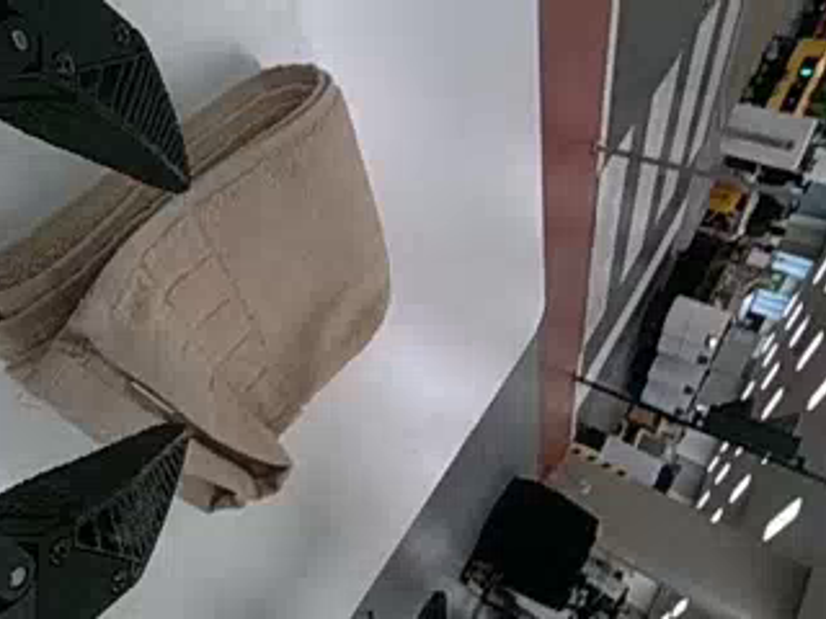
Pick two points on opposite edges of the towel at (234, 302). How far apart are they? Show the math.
Physical span ≈ 20.4 cm
Opposite edges: (68, 419), (373, 206)
Span in pixels = √((373 − 68)² + (419 − 206)²) = 372 px
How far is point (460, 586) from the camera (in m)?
4.019
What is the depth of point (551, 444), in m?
5.045
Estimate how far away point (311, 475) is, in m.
0.479
